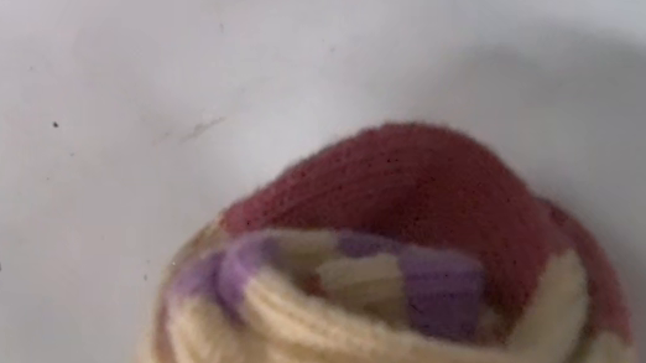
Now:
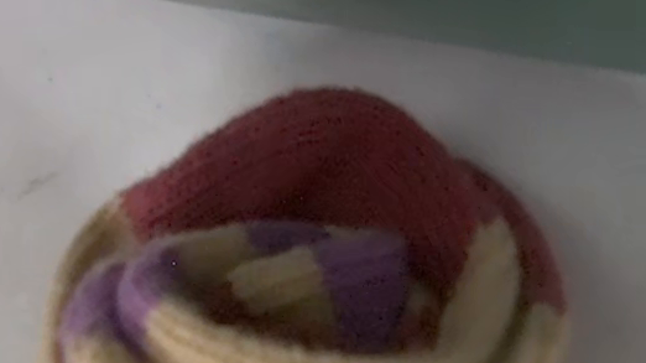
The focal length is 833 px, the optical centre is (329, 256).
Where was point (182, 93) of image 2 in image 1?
[356, 35]
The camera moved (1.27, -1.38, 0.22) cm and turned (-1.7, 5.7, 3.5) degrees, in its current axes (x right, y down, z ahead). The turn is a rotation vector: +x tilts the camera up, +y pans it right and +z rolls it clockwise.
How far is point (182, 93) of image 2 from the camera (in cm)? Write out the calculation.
Match in image 1: (356, 35)
Lens distortion: small, but non-square pixels can throw off triangulation
Depth by eye ~ 13.9 cm
